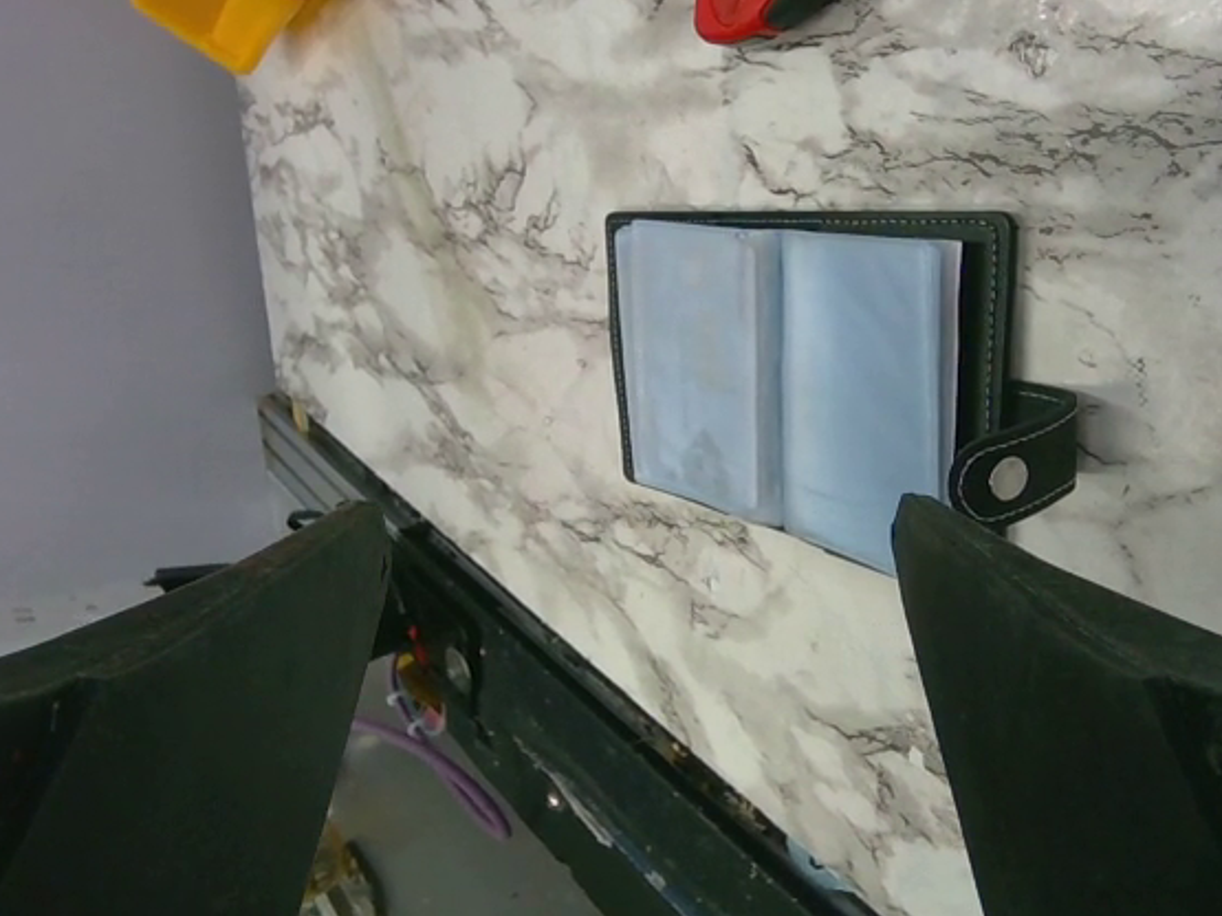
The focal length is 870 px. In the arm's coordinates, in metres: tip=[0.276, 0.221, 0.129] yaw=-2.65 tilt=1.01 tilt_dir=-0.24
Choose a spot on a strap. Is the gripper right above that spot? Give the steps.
Strap: at (1016, 472)
Where the gripper would land: (969, 405)
Gap right in the picture ≈ 0.023 m
Gap up in the picture ≈ -0.006 m
Picture right, in the arm's axes = (cos(yaw), sin(yaw)) = (cos(-2.65), sin(-2.65)) = (-0.882, -0.472)
Picture up, in the arm's axes = (-sin(yaw), cos(yaw)) = (0.472, -0.882)
Move = gap right · picture right + gap up · picture up = 0.023 · (-0.882, -0.472) + (-0.006) · (0.472, -0.882) = (-0.023, -0.006) m
Goal = tip + move = (0.276, 0.221) + (-0.023, -0.006) = (0.253, 0.215) m
Distance to move = √((-0.023)² + (-0.006)²) = 0.024 m
Lined up (within 0.02 m)? 0.024 ≥ 0.02, so no
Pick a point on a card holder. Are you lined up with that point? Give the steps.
Card holder: at (723, 461)
Where the gripper would land: (969, 405)
Gap right in the picture ≈ -0.090 m
Gap up in the picture ≈ -0.038 m
Picture right, in the arm's axes = (cos(yaw), sin(yaw)) = (cos(-2.65), sin(-2.65)) = (-0.882, -0.472)
Picture up, in the arm's axes = (-sin(yaw), cos(yaw)) = (0.472, -0.882)
Move = gap right · picture right + gap up · picture up = -0.090 · (-0.882, -0.472) + (-0.038) · (0.472, -0.882) = (0.061, 0.076) m
Goal = tip + move = (0.276, 0.221) + (0.061, 0.076) = (0.337, 0.297) m
Distance to move = √(0.061² + 0.076²) = 0.097 m
Lined up (within 0.02 m)? 0.097 ≥ 0.02, so no
